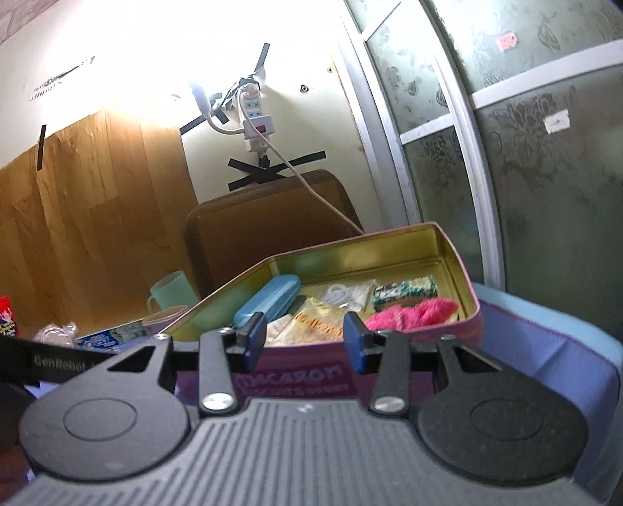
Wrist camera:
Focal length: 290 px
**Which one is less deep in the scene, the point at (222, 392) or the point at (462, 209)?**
the point at (222, 392)

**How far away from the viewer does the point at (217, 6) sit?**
55.9 cm

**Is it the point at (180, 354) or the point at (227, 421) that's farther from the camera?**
the point at (180, 354)

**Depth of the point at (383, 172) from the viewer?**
64.9 cm

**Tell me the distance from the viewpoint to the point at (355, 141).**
66.9 cm

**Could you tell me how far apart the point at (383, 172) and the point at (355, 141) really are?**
10.4 cm

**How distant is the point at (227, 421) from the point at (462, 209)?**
54.2 cm

